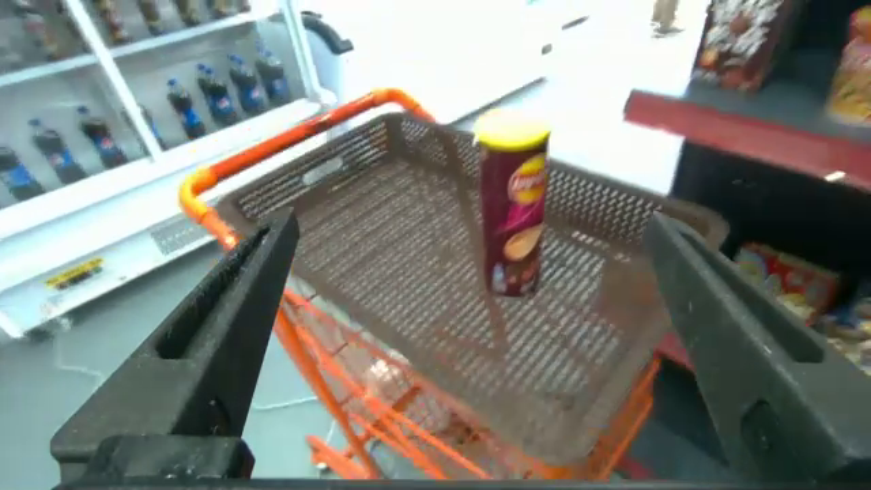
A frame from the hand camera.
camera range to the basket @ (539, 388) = 44.1 centimeters
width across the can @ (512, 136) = 6.2 centimeters
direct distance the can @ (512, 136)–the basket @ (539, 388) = 24.1 centimeters
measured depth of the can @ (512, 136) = 39.1 centimeters
